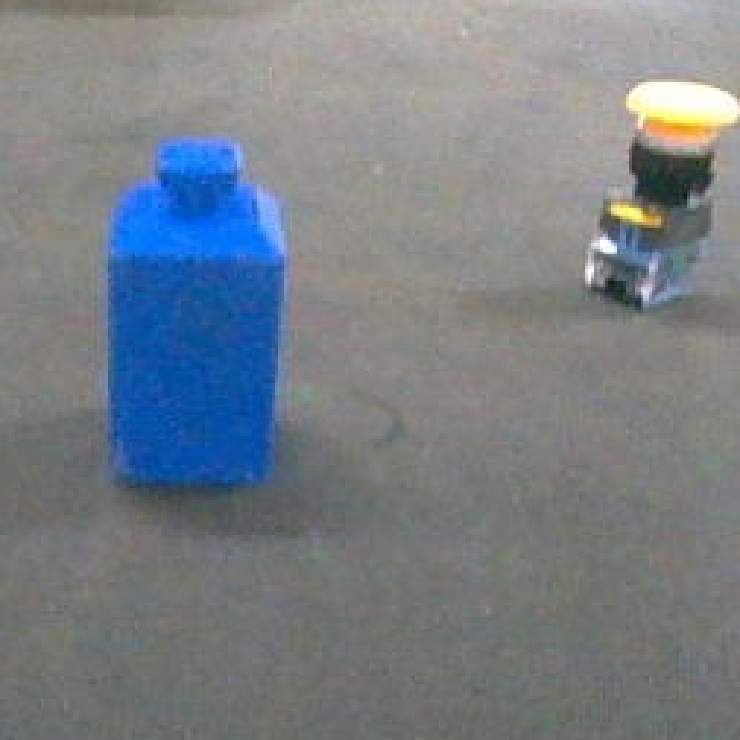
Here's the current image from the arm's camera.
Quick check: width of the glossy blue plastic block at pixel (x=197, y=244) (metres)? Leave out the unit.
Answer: 0.046
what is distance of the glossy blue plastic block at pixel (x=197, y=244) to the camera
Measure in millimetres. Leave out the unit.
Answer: 311
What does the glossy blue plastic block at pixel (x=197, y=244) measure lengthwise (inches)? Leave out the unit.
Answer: 3.7
